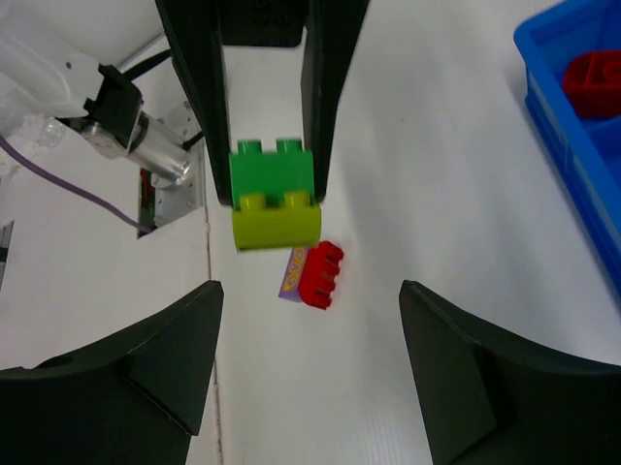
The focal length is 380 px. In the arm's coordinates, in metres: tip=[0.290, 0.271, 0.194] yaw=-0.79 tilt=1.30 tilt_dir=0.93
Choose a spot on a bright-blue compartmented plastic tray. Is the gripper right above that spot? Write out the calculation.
Bright-blue compartmented plastic tray: pixel (576, 28)
Going straight down, the gripper lands at: (429, 347)
Gap right in the image ≈ 0.149 m
Gap up in the image ≈ 0.210 m
Image right, in the arm's axes = (cos(yaw), sin(yaw)) = (cos(-0.79), sin(-0.79)) = (0.704, -0.710)
Image up, in the arm's axes = (-sin(yaw), cos(yaw)) = (0.710, 0.704)
Move = gap right × image right + gap up × image up = 0.149 × (0.704, -0.710) + 0.210 × (0.710, 0.704) = (0.254, 0.042) m
Goal = tip + move = (0.290, 0.271) + (0.254, 0.042) = (0.544, 0.313) m
Distance to move = √(0.254² + 0.042²) = 0.257 m
Lined up (within 0.02 m)? 0.257 ≥ 0.02, so no
